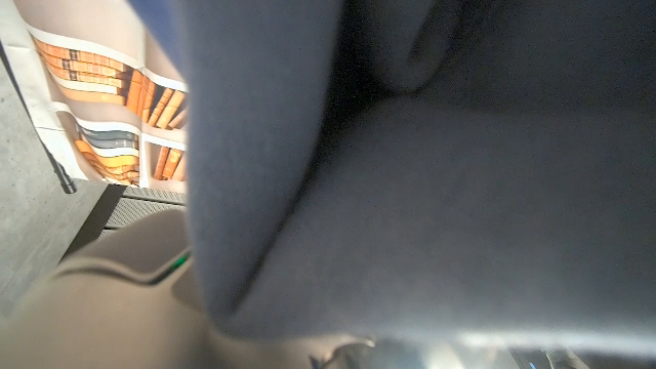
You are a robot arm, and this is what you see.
Need the closer of point (109, 227) and point (159, 74) to the camera.
Answer:
Point (159, 74).
Looking at this photo, what's the depth of point (149, 49)? No need to be exact.
Answer:
Approximately 41 cm.
From point (180, 103), how far is point (107, 152)? No need to be exact.
Answer:
Approximately 21 cm.
Camera distance of point (180, 103)? No need to be exact.
Answer:
Approximately 46 cm.
How far does the camera sit from point (88, 39)? No need to be exact.
Answer:
Approximately 39 cm.
In this picture, how far from the camera is point (141, 28)? No need to be exact.
Answer:
Approximately 39 cm.
